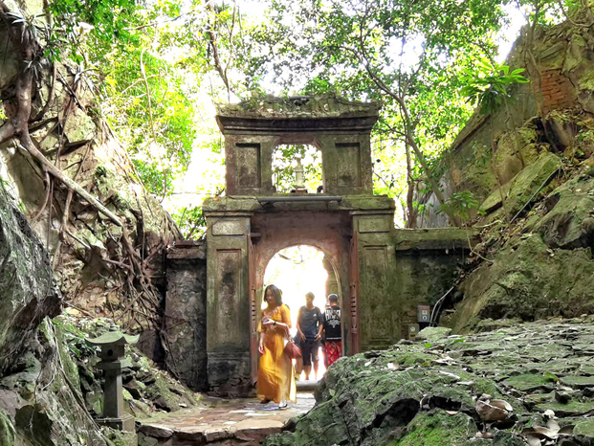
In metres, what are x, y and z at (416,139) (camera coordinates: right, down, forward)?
(3.05, -2.13, 15.14)

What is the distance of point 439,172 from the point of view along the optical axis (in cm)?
1226

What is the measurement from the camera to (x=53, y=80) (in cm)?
838

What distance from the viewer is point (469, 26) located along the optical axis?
1205 centimetres

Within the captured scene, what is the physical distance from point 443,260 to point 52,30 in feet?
23.8

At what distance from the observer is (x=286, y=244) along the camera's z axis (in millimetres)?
11172

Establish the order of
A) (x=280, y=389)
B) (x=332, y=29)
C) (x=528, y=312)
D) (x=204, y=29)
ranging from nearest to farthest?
(x=528, y=312)
(x=280, y=389)
(x=332, y=29)
(x=204, y=29)

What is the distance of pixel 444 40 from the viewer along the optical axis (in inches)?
468

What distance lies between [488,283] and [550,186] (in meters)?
2.30

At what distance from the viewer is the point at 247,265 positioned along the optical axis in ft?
33.9

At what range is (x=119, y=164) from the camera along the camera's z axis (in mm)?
10736

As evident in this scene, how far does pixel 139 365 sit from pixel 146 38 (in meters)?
7.86

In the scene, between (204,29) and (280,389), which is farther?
(204,29)

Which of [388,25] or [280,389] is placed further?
[388,25]

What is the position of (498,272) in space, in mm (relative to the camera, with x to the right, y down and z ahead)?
(2790, 681, 8229)

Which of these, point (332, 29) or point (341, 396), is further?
point (332, 29)

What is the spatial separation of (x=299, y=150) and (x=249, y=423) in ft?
26.5

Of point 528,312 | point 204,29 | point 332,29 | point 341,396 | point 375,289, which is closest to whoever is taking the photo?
point 341,396

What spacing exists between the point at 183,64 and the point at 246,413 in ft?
30.6

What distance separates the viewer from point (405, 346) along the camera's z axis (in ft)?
17.7

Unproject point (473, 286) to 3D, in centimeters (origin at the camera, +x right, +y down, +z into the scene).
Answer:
(280, 101, 943)

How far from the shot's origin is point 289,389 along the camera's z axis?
28.9 feet

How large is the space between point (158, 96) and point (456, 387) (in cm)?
1210
